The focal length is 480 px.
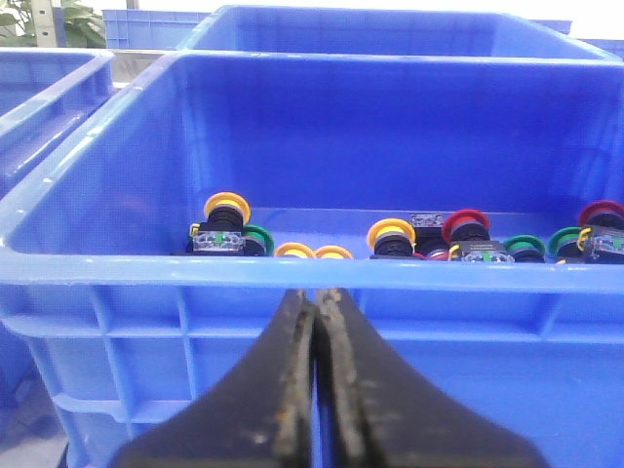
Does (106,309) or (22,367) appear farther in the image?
(22,367)

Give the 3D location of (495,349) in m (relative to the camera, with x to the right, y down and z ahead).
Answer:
(0.074, 0.054, 0.195)

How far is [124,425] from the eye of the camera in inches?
8.62

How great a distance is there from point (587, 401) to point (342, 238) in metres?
0.28

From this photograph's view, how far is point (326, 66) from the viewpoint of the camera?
439mm

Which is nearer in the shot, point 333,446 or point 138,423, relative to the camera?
point 333,446

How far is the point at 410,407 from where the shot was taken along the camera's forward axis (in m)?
0.06

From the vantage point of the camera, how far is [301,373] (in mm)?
78

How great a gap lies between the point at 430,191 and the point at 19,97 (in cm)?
40.2

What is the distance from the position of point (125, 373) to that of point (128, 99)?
19.8 centimetres

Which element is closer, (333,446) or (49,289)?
(333,446)

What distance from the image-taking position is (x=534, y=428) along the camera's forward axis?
225 mm

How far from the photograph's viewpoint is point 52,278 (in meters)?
0.16

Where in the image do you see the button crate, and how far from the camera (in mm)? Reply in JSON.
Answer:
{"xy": [293, 270], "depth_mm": 172}

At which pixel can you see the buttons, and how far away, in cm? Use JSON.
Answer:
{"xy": [390, 237], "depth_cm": 37.8}

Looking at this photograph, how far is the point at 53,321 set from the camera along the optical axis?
0.18 meters

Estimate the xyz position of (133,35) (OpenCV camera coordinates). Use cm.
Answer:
(-48.3, -48.2, 130.6)

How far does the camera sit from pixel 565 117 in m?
0.46

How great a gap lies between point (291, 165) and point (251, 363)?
41.4 centimetres
